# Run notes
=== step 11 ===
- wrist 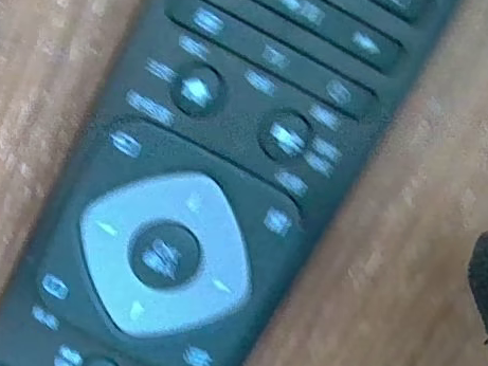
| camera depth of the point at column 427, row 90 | 0.144 m |
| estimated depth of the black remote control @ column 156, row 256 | 0.127 m |
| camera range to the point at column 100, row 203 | 0.125 m |
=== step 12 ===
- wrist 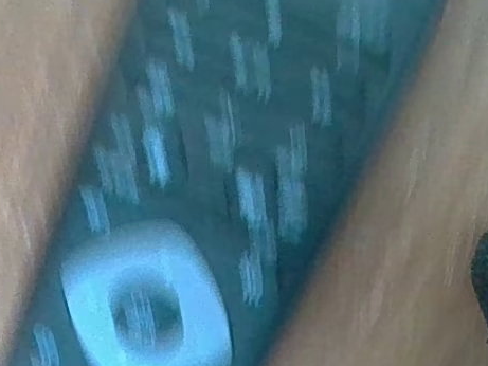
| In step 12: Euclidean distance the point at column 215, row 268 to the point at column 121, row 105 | 0.035 m |
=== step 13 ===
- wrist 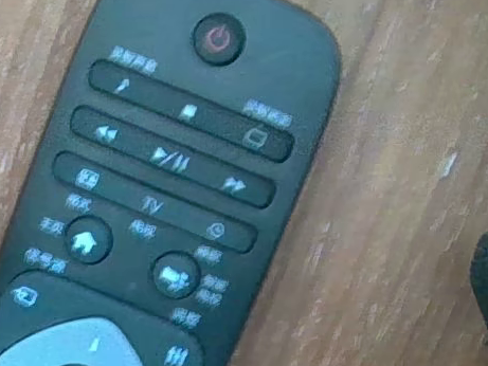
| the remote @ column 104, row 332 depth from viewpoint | 0.126 m |
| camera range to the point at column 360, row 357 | 0.149 m |
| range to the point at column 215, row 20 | 0.126 m |
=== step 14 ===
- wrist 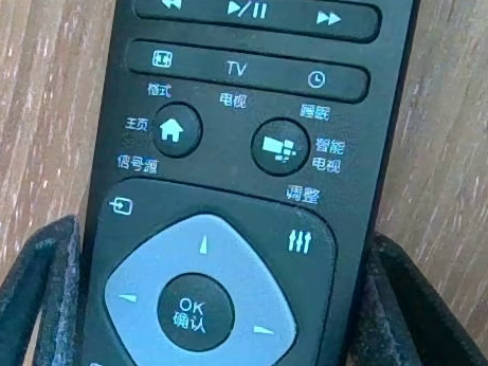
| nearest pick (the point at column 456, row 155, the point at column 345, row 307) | the point at column 345, row 307 |
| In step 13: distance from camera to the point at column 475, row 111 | 0.147 m |
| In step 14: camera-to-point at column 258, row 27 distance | 0.113 m |
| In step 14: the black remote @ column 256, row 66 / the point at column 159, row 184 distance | 0.025 m |
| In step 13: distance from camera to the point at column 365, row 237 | 0.148 m |
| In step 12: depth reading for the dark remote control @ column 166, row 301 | 0.130 m |
